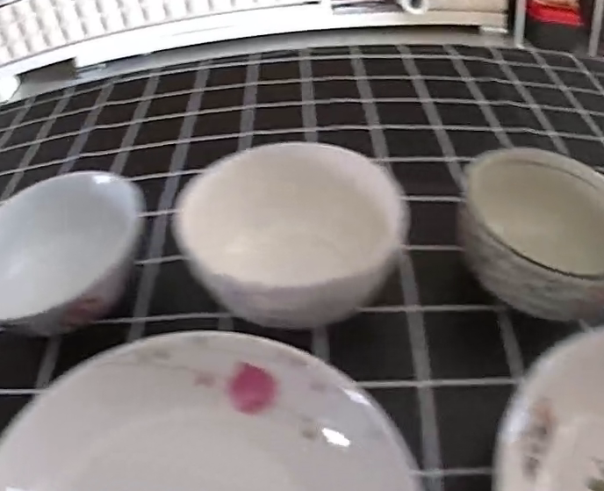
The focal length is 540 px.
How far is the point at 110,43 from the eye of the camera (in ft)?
5.275

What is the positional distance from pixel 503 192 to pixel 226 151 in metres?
0.212

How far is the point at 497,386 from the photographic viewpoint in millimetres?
250

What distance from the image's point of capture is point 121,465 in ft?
0.704

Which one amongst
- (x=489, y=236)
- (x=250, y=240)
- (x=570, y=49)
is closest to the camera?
(x=489, y=236)

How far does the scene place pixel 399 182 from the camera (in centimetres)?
37.0

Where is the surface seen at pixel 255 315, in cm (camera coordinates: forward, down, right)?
(25.1, 3.3, -2.2)

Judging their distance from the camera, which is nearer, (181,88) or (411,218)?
(411,218)

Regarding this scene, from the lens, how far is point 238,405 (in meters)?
0.233

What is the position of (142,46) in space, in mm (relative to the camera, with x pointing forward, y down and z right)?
(1634, -675, -486)

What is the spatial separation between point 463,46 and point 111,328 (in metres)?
0.471

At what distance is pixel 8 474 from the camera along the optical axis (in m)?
0.192

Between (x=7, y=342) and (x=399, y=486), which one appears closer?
(x=399, y=486)

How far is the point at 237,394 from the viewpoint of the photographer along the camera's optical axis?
235 mm

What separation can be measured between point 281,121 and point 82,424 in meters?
0.299

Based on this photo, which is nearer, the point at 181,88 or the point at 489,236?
the point at 489,236

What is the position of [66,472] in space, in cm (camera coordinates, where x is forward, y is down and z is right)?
(20.7, 9.9, -10.5)

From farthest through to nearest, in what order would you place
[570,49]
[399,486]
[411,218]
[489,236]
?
[570,49], [411,218], [489,236], [399,486]

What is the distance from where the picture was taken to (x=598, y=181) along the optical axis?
28.3cm

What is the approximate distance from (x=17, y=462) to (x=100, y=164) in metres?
0.280

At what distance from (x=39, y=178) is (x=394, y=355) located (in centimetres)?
33.1

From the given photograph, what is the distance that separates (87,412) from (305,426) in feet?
0.328

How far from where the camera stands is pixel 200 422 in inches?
9.04
